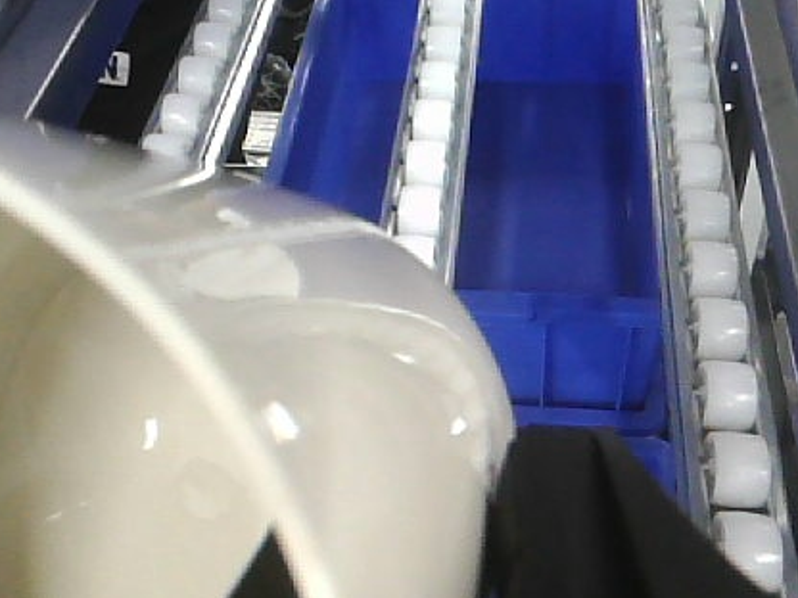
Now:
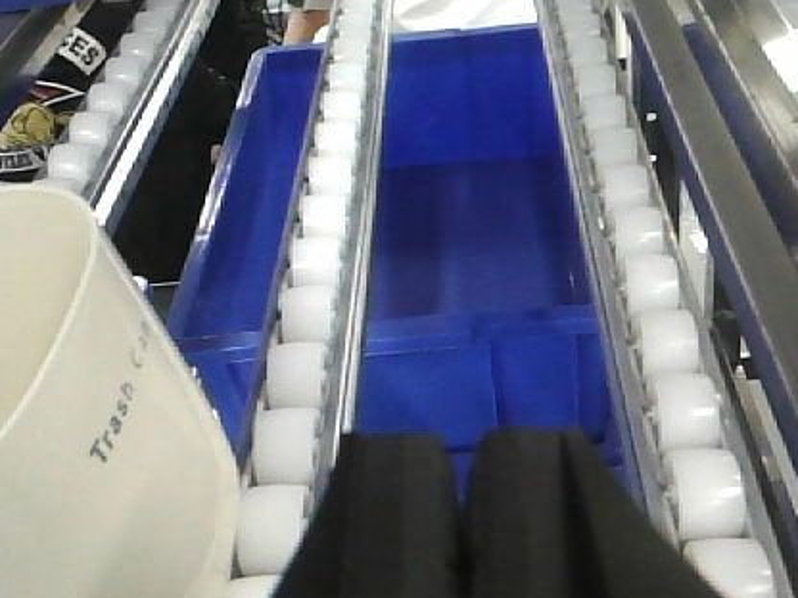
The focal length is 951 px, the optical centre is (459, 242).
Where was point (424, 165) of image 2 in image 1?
[492, 82]
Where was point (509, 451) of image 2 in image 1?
on the gripper
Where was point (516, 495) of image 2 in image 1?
on the gripper
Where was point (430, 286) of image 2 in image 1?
[487, 222]
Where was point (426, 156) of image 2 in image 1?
[495, 74]
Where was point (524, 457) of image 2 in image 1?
on the gripper
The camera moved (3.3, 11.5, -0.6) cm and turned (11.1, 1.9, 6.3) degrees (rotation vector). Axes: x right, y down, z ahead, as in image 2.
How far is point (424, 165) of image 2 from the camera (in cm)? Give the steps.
In image 1: (492, 82)
Lens distortion: small
With the camera's turn undone = (492, 82) rotated by (-11.1, -1.9, -6.3) degrees = (453, 267)
Shift in y = 267 - 165 = 102 px
Pixels from centre = 267 - 242 = 25 px
Depth = (focal length · move down - pixels from centre · move ahead) / shift = (951 · 11.5 - 25 · (-0.6)) / 102 = (10936.5 - (-15)) / 102 = 10951.5 / 102 = 107.4 cm
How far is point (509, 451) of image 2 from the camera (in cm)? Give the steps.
In image 1: it moves with the camera, so can't triangulate
Depth by eye ≈ 10.9 cm
